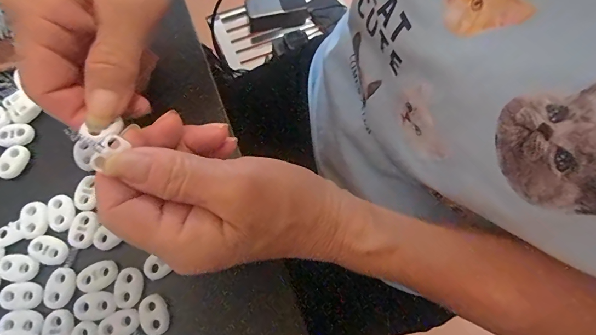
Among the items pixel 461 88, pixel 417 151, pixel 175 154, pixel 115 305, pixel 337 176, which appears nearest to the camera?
pixel 175 154

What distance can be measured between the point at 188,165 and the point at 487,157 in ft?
0.485

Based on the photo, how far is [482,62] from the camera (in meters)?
0.169

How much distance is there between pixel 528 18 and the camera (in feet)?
0.500

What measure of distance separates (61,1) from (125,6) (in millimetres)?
28

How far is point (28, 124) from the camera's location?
23.2 cm

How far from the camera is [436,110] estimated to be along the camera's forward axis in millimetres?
201

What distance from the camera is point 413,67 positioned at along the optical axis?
208 mm

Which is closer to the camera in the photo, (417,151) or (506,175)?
(506,175)

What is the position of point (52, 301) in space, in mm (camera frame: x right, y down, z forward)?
(-142, 77, 200)

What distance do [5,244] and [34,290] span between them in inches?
1.41

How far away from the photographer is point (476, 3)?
0.554ft

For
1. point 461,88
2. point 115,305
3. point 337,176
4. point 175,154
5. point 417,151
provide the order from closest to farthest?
point 175,154 < point 461,88 < point 115,305 < point 417,151 < point 337,176

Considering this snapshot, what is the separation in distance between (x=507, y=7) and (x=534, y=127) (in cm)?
5.7

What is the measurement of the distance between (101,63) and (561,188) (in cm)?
22.0

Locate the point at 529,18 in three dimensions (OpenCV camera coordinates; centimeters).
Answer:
(10.1, -6.5, 15.2)

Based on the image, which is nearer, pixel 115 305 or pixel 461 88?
pixel 461 88

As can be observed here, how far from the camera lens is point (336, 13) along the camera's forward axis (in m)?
0.771

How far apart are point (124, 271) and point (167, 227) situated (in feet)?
0.259

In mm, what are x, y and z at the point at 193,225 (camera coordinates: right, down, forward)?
(-46, 25, 152)

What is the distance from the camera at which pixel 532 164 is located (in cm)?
15.8

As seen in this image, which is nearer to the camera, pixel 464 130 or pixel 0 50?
pixel 464 130

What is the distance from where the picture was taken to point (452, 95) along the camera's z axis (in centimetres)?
18.8
